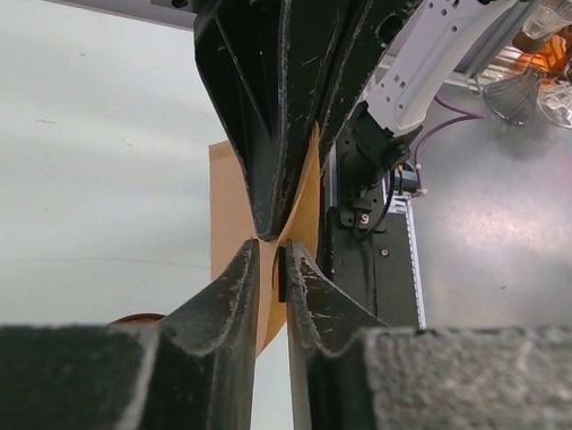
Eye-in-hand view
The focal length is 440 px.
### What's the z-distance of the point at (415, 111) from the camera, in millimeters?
504 mm.

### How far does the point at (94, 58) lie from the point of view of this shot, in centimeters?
67.0 cm.

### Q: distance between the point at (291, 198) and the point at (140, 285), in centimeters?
41.5 cm.

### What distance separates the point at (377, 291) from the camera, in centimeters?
58.9 cm.

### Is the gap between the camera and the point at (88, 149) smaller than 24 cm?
No.

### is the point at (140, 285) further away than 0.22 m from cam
Yes.

